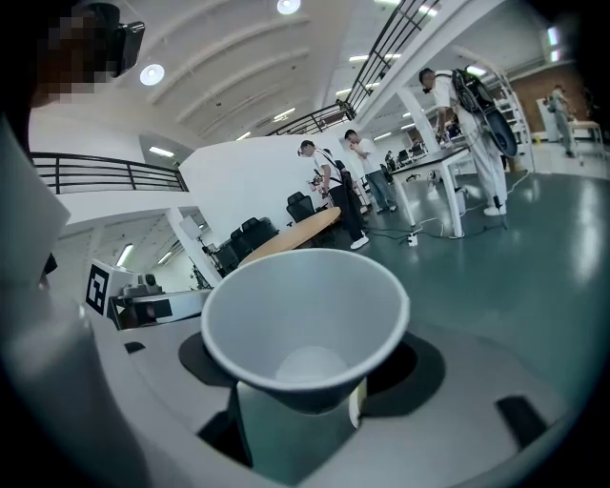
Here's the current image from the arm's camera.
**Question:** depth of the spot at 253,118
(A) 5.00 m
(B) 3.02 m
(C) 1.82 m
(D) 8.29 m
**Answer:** A

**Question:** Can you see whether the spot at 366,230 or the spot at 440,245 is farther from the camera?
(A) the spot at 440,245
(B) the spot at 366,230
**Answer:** B

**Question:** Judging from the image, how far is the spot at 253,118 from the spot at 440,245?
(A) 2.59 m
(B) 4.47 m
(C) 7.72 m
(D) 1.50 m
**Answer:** C

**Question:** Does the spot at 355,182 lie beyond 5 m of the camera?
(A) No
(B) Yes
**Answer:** A

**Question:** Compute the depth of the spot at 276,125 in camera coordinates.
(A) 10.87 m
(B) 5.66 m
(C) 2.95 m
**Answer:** B

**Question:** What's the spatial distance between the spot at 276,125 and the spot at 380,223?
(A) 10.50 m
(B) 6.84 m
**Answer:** B

